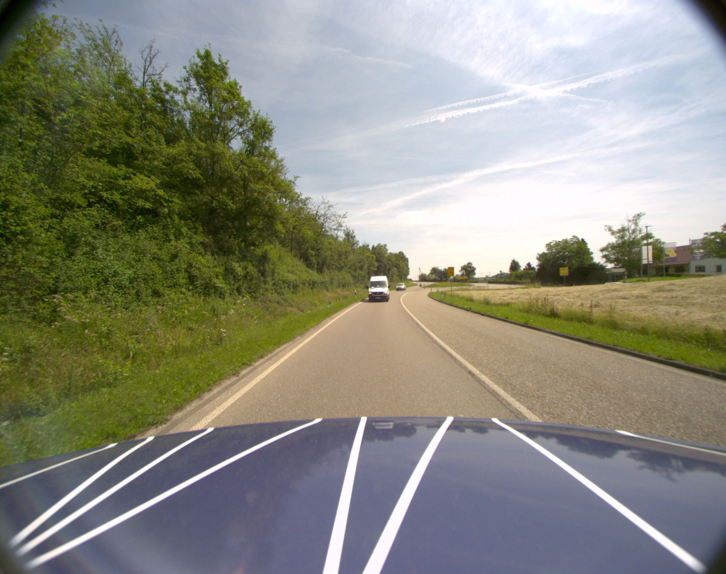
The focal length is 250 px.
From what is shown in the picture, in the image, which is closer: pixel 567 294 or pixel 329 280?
pixel 567 294

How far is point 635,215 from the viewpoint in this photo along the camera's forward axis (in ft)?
173

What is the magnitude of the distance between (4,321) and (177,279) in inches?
160

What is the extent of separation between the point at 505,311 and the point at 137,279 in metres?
15.9

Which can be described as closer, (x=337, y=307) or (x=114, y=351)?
(x=114, y=351)

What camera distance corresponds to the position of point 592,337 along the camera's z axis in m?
7.12

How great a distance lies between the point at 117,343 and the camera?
5208mm

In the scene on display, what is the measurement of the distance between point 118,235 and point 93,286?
2340 millimetres

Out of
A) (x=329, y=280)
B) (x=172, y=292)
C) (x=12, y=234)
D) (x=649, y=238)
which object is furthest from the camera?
(x=649, y=238)

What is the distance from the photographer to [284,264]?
70.5ft

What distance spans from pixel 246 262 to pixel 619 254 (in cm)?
7353

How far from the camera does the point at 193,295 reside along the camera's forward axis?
9431 mm

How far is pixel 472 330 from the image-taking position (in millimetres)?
9670

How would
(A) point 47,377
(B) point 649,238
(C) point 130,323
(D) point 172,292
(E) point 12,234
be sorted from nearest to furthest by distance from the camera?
(A) point 47,377 < (E) point 12,234 < (C) point 130,323 < (D) point 172,292 < (B) point 649,238

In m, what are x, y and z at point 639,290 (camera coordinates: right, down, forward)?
(15.11, 0.02, 14.01)

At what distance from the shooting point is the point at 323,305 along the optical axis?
64.9ft

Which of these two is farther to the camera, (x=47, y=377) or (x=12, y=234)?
(x=12, y=234)

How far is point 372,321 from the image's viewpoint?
1219cm

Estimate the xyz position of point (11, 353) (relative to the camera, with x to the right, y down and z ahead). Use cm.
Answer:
(-553, 100, 399)

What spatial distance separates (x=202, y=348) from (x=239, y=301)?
154 inches

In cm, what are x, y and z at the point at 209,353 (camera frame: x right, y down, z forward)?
(-420, 172, 690)

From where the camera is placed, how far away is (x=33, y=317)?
495 centimetres

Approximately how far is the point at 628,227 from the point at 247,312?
77187 millimetres
